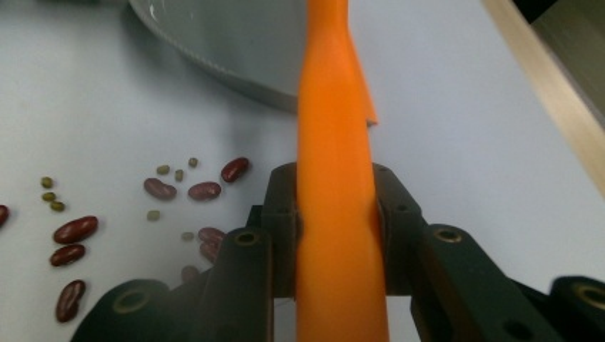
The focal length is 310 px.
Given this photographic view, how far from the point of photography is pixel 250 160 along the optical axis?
168 mm

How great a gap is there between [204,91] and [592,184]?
28.5 centimetres

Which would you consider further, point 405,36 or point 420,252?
point 405,36

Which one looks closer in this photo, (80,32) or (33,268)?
(33,268)

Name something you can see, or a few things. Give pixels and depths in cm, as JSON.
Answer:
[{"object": "small brush", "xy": [336, 177], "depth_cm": 7.3}]

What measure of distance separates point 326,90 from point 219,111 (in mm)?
112

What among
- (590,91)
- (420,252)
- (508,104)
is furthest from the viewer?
(590,91)

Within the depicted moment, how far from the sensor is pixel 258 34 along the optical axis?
0.215 metres

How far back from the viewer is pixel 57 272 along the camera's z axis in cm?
12.2

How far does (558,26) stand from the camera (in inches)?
46.72

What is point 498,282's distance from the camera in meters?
0.054

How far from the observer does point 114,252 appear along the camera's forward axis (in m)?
0.131

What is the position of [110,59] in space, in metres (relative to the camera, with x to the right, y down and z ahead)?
(-0.110, -0.065, 0.177)

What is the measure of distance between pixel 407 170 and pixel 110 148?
0.165 metres

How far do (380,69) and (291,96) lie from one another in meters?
0.100

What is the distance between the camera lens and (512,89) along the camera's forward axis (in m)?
0.265

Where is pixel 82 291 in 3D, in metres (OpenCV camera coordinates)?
(-0.086, 0.047, 0.120)

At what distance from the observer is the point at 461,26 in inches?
11.57
